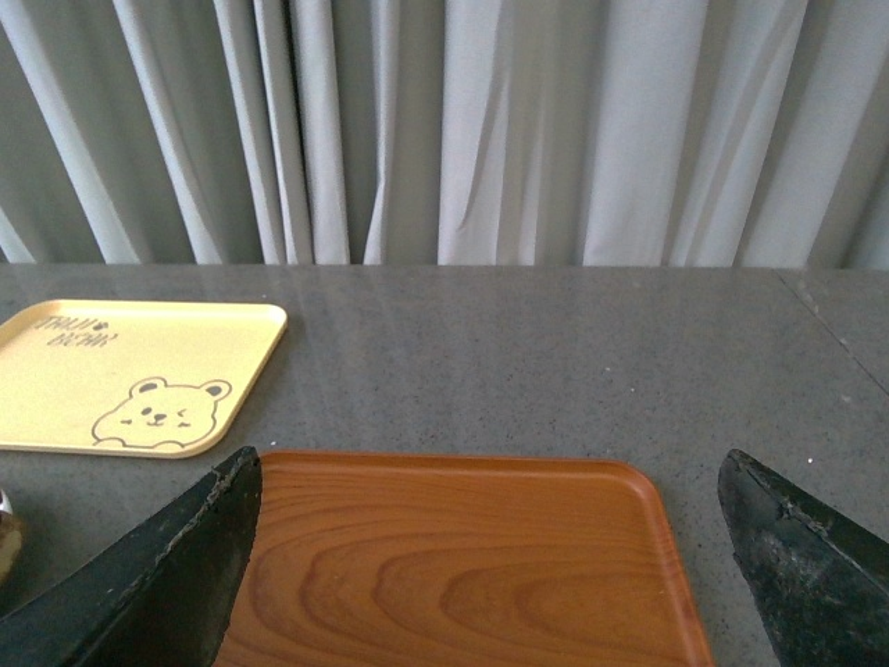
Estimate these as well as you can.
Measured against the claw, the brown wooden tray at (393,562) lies left.
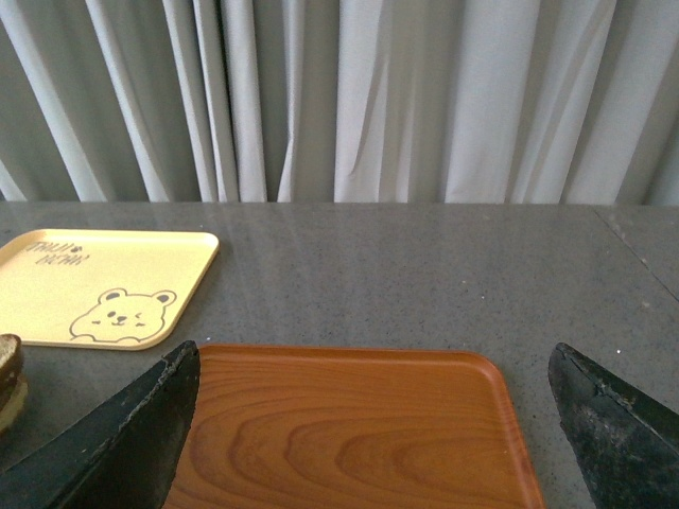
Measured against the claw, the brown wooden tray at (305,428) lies left.
